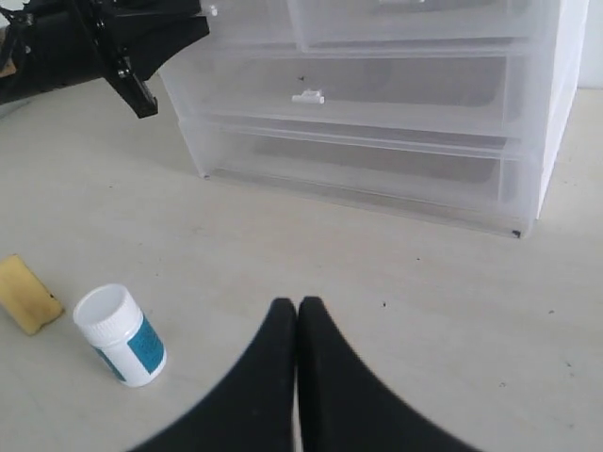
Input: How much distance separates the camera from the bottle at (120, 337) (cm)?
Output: about 29.6 centimeters
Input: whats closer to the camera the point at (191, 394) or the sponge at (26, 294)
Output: the point at (191, 394)
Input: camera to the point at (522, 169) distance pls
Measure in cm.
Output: about 34.2 centimeters
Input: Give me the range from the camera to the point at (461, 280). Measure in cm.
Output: about 33.9 centimeters
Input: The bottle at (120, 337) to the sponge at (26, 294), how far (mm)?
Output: about 152 millimeters
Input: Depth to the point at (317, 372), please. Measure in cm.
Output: about 8.1 centimeters
